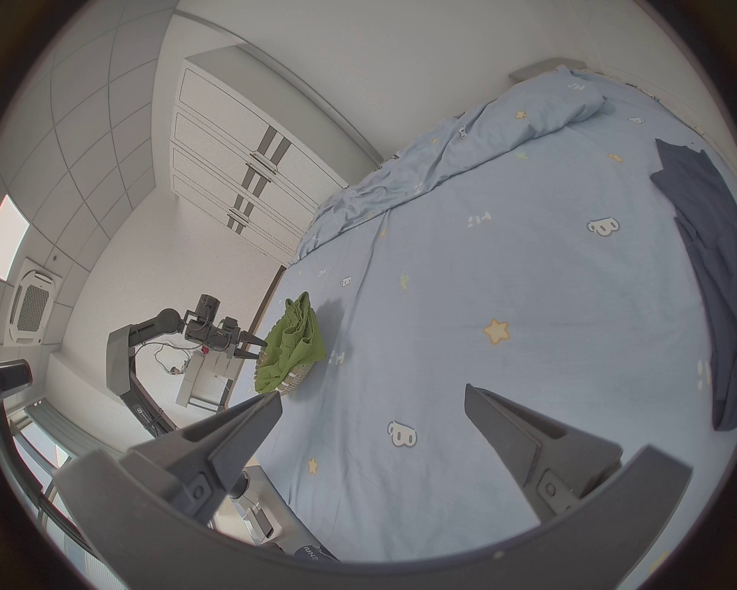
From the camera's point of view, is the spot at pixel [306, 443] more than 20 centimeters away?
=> yep
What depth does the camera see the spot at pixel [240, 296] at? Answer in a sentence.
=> The camera sees the spot at pixel [240, 296] at a depth of 284.8 centimeters.
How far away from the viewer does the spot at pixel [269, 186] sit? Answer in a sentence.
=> The picture puts the spot at pixel [269, 186] at a depth of 135.3 centimeters.
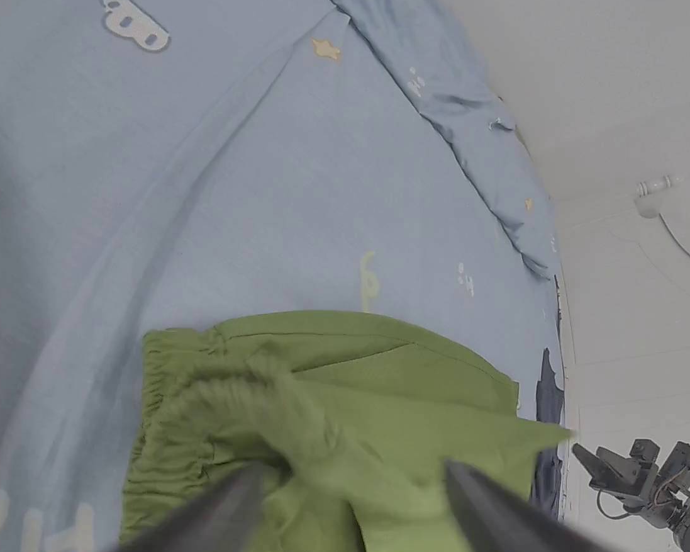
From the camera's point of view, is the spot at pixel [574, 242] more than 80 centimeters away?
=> yep
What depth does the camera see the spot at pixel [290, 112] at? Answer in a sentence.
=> The camera sees the spot at pixel [290, 112] at a depth of 22.8 centimeters.
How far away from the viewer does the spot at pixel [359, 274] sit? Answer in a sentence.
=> The picture puts the spot at pixel [359, 274] at a depth of 23.9 centimeters.
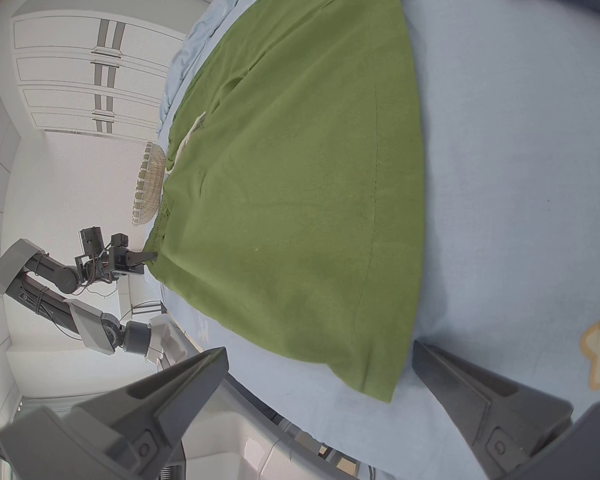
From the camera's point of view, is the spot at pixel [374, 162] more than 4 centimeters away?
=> yep
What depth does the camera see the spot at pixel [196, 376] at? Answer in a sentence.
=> The camera sees the spot at pixel [196, 376] at a depth of 6.1 centimeters.
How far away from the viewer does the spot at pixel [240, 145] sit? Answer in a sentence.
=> The picture puts the spot at pixel [240, 145] at a depth of 16.3 centimeters.
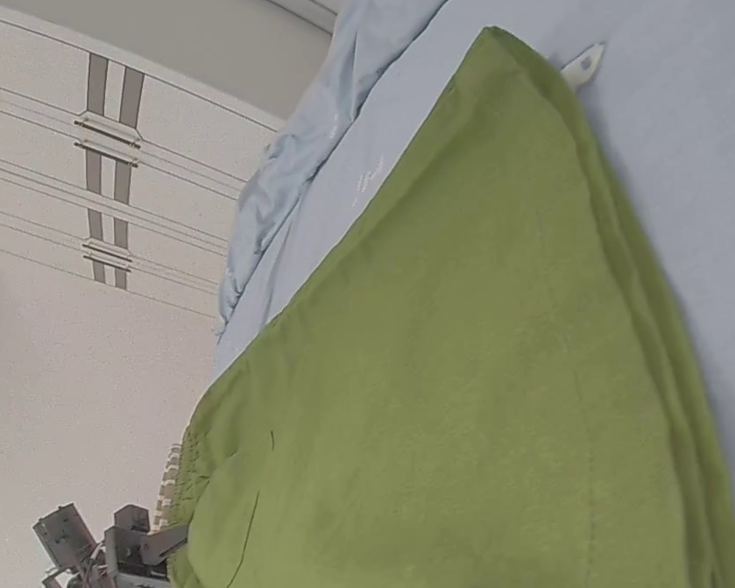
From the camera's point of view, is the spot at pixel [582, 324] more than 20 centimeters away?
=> nope
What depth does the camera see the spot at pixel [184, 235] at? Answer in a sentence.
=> The camera sees the spot at pixel [184, 235] at a depth of 198.6 centimeters.
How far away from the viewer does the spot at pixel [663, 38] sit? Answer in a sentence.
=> The picture puts the spot at pixel [663, 38] at a depth of 12.9 centimeters.
